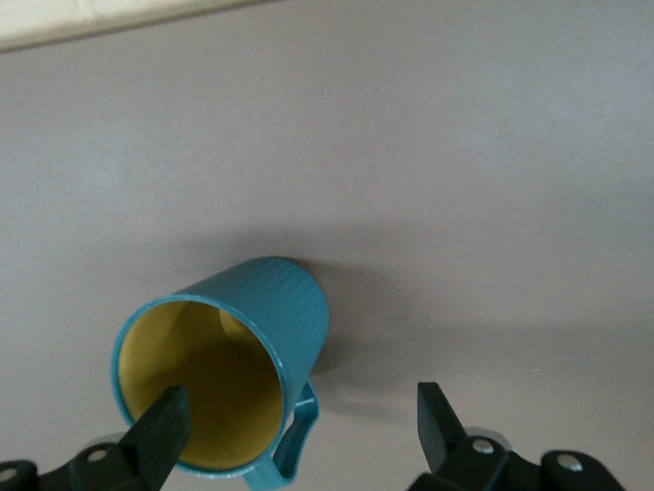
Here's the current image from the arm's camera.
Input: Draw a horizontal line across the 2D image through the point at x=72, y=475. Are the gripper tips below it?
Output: No
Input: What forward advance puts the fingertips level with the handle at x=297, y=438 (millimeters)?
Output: 42 millimeters
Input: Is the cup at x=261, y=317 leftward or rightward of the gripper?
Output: Left
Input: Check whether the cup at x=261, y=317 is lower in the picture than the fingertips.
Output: No
